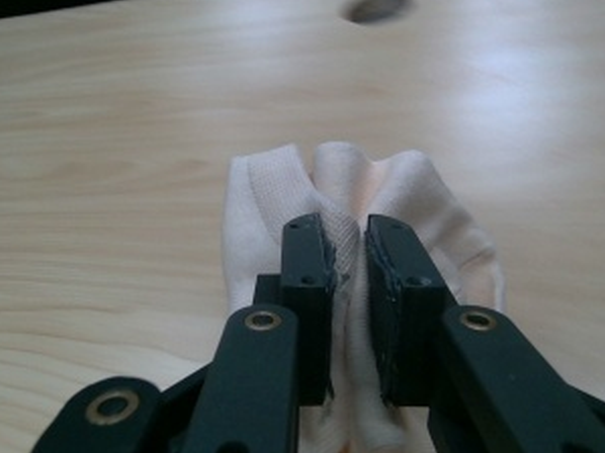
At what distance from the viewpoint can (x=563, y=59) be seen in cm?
23.7

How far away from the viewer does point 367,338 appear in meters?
0.095

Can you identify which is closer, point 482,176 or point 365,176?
point 365,176

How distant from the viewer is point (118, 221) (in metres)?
0.238

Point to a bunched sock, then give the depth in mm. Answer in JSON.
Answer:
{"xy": [357, 189], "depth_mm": 150}

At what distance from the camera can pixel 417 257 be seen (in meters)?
0.085

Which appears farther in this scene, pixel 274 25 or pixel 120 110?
pixel 274 25

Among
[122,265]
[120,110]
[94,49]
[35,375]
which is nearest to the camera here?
[35,375]

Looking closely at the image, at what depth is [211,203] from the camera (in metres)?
0.230

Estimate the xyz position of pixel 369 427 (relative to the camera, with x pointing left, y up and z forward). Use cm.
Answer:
(-1.4, -4.2, 9.1)

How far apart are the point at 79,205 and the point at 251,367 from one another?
0.232 m

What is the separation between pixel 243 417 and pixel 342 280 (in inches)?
2.21

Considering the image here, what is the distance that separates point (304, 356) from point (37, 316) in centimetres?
18.3

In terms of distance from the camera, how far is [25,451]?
0.547ft

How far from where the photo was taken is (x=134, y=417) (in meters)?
0.055

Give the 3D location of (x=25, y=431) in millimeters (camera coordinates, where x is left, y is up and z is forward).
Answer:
(108, -80, 172)

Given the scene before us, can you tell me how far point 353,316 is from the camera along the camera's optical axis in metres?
0.097

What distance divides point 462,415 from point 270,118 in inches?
8.83
